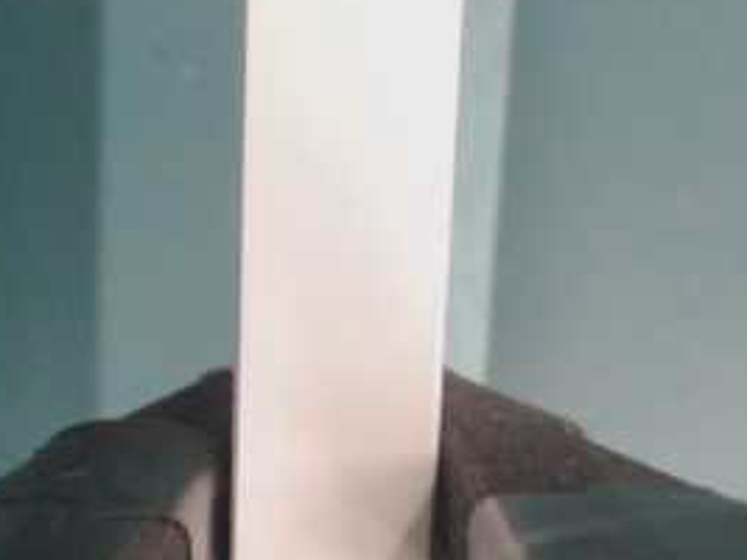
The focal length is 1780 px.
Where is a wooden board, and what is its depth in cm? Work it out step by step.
Pixel: (351, 208)
Endpoints: (243, 282), (450, 285)
Size in the image = sqrt((450 - 243)**2 + (285 - 282)**2) = 207 px
Physical size ~ 1.4 cm
Depth = focal length * physical size / size in the image = 1780 * 1.4 / 207 = 12.0 cm
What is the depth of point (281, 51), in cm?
11.9
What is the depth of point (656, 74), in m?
0.270
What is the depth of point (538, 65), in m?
0.269
